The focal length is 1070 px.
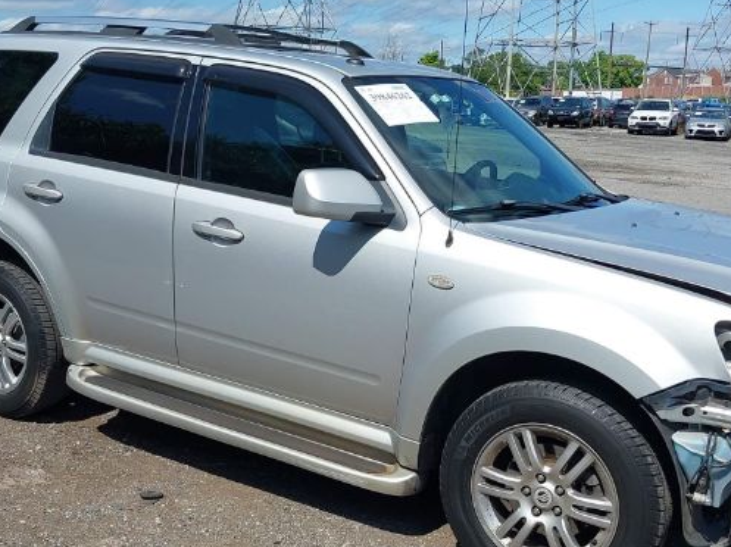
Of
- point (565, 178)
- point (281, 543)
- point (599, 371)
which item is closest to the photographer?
point (599, 371)

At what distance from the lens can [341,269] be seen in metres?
4.29

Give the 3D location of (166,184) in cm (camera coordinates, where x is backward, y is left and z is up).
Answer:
(-485, 90, 40)

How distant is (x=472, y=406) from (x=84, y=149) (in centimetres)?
240

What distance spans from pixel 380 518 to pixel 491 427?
1020 mm

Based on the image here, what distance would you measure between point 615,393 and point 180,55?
2.58m

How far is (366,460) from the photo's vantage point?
4282 millimetres

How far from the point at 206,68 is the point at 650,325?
2.39m

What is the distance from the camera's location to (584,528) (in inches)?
155

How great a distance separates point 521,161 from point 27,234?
8.01 feet

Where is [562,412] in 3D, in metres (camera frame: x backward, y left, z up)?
(-3.78, -0.70, -0.49)

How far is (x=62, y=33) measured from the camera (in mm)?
5642

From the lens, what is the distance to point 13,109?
5.54 m

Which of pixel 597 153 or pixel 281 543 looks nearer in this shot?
pixel 281 543

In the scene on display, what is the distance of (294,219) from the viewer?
4443 mm

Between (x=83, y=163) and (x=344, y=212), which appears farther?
(x=83, y=163)

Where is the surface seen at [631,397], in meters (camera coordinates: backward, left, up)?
(-3.72, -0.93, -0.44)

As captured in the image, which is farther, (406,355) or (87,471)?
(87,471)

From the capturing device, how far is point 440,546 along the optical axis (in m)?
4.46

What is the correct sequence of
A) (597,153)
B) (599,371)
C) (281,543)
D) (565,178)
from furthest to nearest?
(597,153)
(565,178)
(281,543)
(599,371)

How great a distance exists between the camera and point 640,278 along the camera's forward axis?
3731mm

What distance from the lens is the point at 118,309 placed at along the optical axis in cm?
504

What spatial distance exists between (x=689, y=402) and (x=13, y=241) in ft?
11.2
